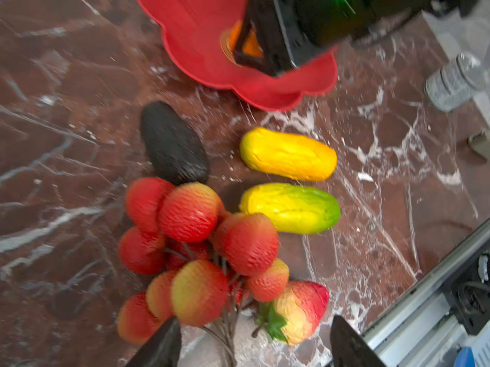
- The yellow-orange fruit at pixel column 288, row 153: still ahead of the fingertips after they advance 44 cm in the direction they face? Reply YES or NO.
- NO
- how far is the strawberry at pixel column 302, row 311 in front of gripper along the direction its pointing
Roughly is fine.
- 7 cm
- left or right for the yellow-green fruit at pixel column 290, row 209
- right
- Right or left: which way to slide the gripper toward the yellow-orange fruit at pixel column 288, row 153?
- right
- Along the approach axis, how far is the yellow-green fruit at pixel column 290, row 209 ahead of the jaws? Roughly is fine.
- 14 cm
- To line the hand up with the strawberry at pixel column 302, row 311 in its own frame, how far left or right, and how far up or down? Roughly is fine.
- right: 4 cm, down: 8 cm
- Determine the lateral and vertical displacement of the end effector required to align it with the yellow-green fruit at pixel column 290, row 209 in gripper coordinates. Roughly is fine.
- right: 4 cm, down: 2 cm
